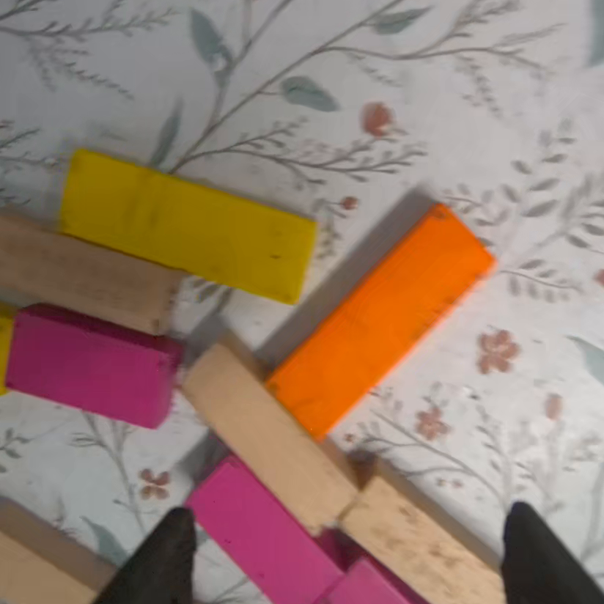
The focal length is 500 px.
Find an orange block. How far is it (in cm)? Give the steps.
Position in the image: (431, 267)
Endpoints: (292, 411), (468, 230)
Apparent span = sqrt((468 - 292)^2 + (411 - 230)^2) = 252 px
Real span ≈ 8.7 cm
Distance from the camera = focal length * real span / apparent span = 500 * 8.7 / 252 = 17.3 cm
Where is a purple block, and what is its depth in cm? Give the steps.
Position in the image: (84, 363)
Endpoints: (11, 342), (173, 387)
Apparent span = sqrt((173 - 11)^2 + (387 - 342)^2) = 168 px
Real span ≈ 6.2 cm
Distance from the camera = focal length * real span / apparent span = 500 * 6.2 / 168 = 18.5 cm
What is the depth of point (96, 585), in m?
0.192
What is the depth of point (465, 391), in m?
0.188
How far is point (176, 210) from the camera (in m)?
0.174
